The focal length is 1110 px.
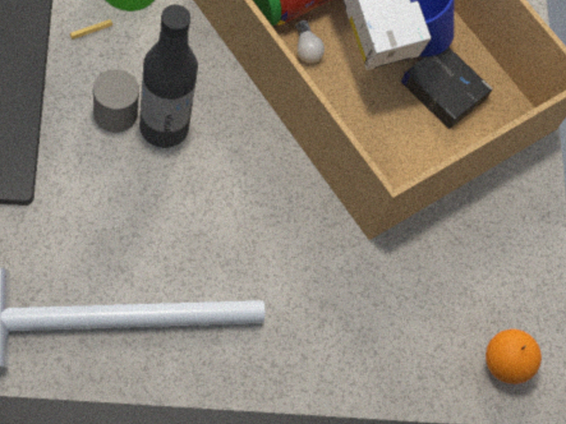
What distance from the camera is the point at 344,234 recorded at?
1.308 metres

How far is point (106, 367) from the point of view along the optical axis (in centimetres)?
120.0

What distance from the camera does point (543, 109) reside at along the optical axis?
127.8cm

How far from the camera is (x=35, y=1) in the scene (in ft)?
4.476

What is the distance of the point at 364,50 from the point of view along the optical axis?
129.6cm

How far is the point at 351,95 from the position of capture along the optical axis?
138.6 centimetres

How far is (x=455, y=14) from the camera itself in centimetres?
146.1

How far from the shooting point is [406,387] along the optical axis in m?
1.242
